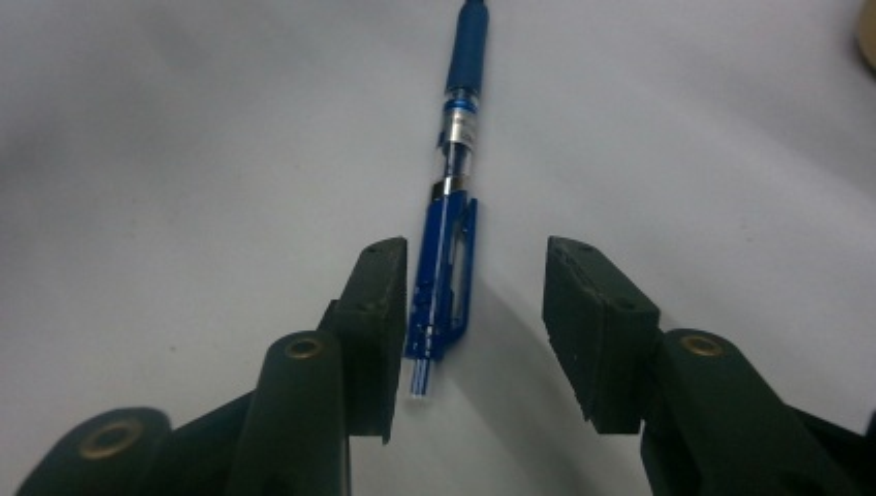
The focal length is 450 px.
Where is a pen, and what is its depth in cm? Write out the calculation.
Position in the image: (445, 253)
Endpoints: (429, 196), (477, 201)
Apparent size = √((477 − 429)² + (201 − 196)²) = 48 px
Physical size ≈ 1.4 cm
Distance = focal length × physical size / apparent size = 450 × 1.4 / 48 = 13.1 cm
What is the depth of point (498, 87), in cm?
15.1
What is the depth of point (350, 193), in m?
0.147
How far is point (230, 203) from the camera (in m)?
0.155
